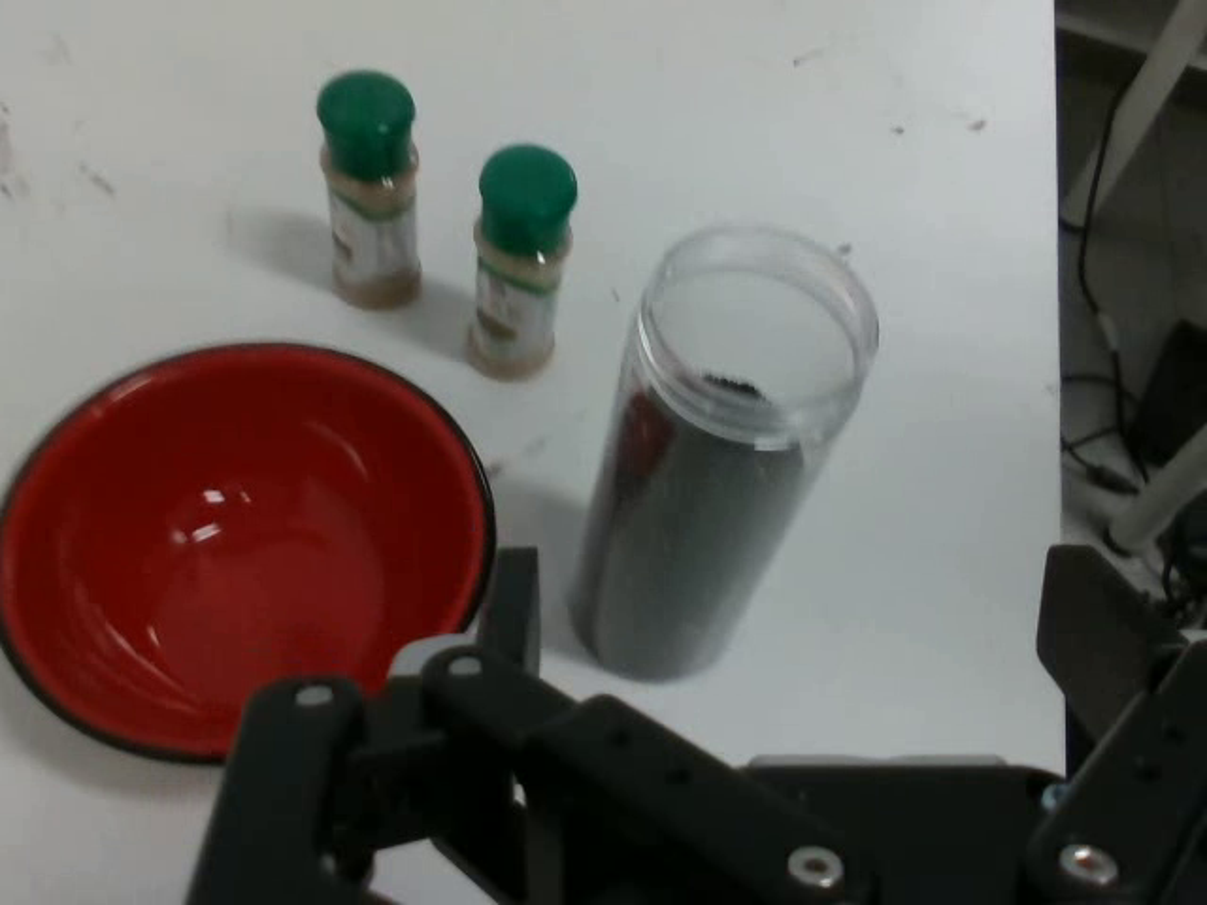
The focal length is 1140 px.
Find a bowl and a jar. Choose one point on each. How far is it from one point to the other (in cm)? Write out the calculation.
Bowl: pixel (236, 536), depth: about 42.9 cm
Jar: pixel (725, 455), depth: about 29.7 cm
Gap across the image: about 17.2 cm
Depth gap = 42.9 - 29.7 = 13.2 cm
Total distance = sqrt(gap across the image^2 + depth gap^2) = sqrt(17.2^2 + 13.2^2) = 21.7 cm
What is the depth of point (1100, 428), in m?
1.229
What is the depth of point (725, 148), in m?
0.590
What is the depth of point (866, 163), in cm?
59.7
